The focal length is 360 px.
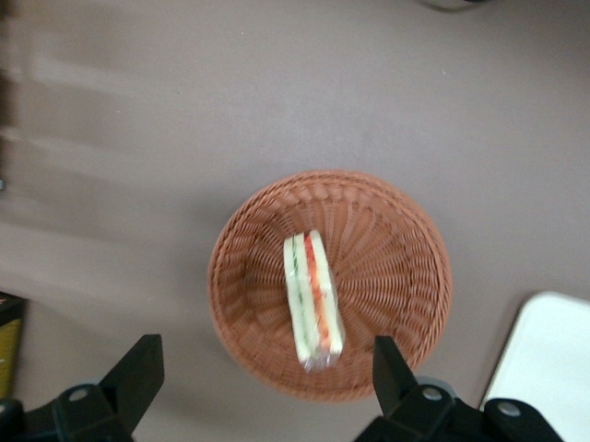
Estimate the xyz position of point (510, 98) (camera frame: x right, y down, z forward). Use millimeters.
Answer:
(262, -156, 437)

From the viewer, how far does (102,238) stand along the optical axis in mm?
485

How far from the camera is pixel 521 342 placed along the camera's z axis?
0.48 m

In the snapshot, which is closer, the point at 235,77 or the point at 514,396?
the point at 235,77

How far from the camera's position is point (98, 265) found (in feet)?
1.61

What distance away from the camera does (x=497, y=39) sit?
0.43 m

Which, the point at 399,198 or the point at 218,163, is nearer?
the point at 399,198

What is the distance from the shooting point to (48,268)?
1.623 ft

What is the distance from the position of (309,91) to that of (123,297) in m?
0.38

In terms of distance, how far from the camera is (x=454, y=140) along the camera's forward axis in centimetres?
44.7

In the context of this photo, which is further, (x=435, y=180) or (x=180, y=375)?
(x=180, y=375)

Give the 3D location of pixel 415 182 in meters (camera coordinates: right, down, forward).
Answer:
(0.151, -0.055, 0.457)

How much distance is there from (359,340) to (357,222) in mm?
162

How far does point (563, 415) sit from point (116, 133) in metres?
0.72

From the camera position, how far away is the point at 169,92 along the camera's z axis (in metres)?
0.45

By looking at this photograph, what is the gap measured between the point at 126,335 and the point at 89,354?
0.06 metres

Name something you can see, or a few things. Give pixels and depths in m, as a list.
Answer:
- sandwich (312, 299): 0.393 m
- basket (397, 230): 0.450 m

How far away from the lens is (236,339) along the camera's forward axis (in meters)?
0.45
